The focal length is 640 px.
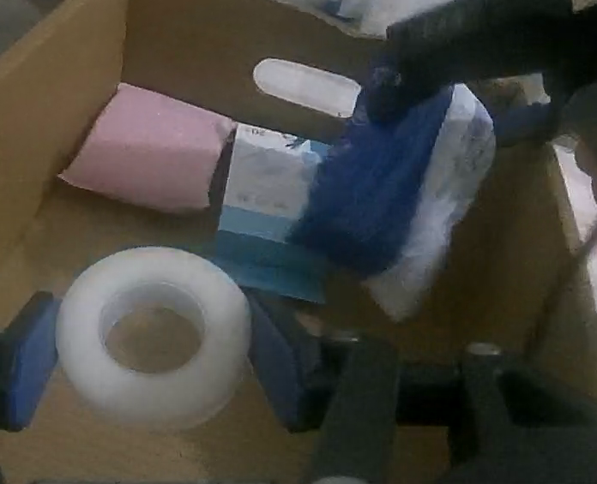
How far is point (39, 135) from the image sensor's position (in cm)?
33.2

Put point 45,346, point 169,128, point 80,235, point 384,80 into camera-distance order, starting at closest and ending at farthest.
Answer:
point 45,346
point 384,80
point 80,235
point 169,128

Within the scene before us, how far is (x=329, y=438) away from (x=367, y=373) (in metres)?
0.019

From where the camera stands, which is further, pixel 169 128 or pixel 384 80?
pixel 169 128

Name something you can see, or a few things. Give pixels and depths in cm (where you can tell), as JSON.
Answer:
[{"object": "pink pack", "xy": [148, 150], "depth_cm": 39.9}, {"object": "white tissue roll", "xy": [153, 360]}]

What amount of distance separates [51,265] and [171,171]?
9.9cm

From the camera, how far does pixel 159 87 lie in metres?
0.442

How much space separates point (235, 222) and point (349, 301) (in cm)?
8.7

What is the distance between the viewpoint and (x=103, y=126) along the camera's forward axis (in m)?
0.400

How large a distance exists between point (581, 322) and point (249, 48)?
11.12 inches

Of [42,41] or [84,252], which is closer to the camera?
[42,41]

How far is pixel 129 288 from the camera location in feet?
0.454

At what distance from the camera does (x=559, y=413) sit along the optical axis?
0.091 meters

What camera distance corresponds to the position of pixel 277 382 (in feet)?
0.390

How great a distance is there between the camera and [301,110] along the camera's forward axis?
448 mm

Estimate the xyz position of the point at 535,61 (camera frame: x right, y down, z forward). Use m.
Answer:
(0.113, -0.079, 0.275)

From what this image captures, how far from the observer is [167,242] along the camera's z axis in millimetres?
377

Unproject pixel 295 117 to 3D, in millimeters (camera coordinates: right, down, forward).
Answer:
(-1, -89, 455)
